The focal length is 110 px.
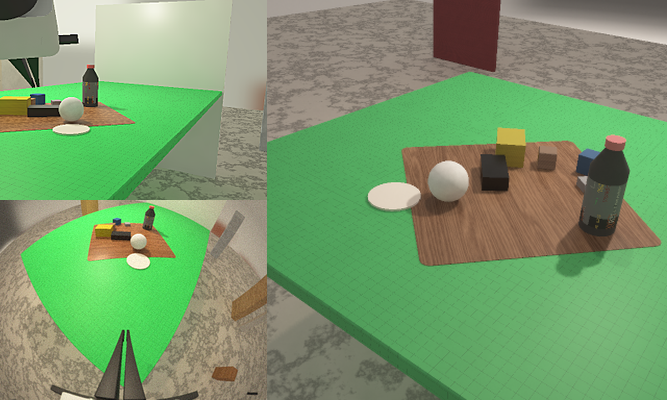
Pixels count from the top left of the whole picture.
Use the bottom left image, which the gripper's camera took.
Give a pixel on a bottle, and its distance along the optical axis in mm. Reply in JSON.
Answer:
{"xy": [149, 219], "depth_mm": 507}

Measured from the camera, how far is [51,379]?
57.4 centimetres

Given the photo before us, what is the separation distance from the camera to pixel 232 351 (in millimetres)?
857

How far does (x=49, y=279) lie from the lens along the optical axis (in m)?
0.336

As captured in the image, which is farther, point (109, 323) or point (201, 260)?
point (201, 260)

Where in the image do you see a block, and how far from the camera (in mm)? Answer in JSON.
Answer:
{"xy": [121, 235], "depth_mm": 462}

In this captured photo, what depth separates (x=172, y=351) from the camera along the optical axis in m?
0.846

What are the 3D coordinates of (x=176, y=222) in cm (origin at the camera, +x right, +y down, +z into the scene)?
(41.8, -74.9, 78.7)

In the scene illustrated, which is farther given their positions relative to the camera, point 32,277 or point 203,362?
point 203,362

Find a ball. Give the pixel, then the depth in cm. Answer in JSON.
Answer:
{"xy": [138, 241], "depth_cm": 40.2}

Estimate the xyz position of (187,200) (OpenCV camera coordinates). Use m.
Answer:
(0.676, -1.257, 0.825)

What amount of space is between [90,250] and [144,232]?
0.351 m

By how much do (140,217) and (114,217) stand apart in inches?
8.70

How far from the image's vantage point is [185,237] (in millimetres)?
622

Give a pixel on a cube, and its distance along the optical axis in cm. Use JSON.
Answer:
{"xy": [117, 221], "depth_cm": 54.5}

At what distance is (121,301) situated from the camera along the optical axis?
0.328 metres

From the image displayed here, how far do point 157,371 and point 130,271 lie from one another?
82.6 centimetres

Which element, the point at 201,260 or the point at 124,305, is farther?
the point at 201,260

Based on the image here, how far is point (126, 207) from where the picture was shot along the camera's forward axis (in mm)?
848

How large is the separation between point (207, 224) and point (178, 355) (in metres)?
1.577

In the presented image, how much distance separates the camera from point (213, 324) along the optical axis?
1.018 meters

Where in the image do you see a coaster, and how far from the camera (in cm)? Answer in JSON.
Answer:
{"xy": [138, 261], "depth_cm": 41.4}
